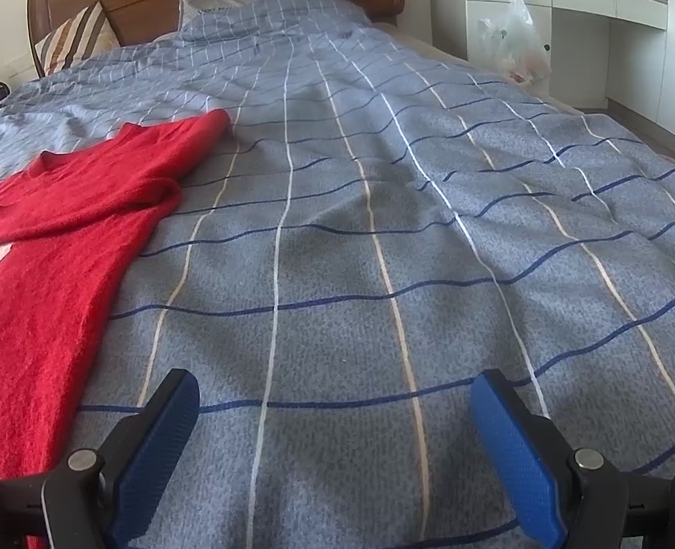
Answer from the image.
Could you work out the distance between pixel x=438, y=526 and pixel x=493, y=282? Measure in mm. Tell me briefly.
Answer:
Close to 109 millimeters.
Can you estimate how far pixel x=160, y=197 is from pixel x=597, y=288? Measure in mm. Tell me briefly.
Answer:
approx 257 millimeters
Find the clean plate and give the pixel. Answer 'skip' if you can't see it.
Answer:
skip
